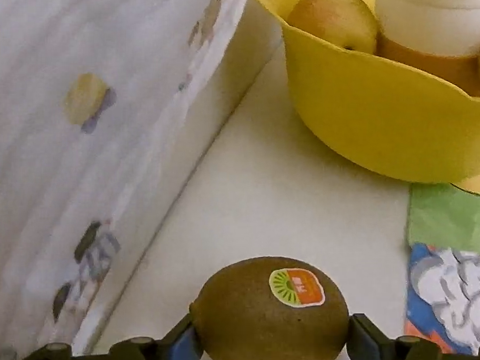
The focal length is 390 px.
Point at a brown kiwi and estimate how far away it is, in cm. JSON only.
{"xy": [270, 318], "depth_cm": 12.4}
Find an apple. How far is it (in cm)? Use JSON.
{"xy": [332, 19], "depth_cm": 19.4}
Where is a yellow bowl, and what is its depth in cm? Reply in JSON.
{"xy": [382, 121], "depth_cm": 19.5}
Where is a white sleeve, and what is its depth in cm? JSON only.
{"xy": [439, 0], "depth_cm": 16.0}
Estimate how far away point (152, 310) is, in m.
0.181
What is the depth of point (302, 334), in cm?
12.4
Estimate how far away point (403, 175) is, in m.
0.231
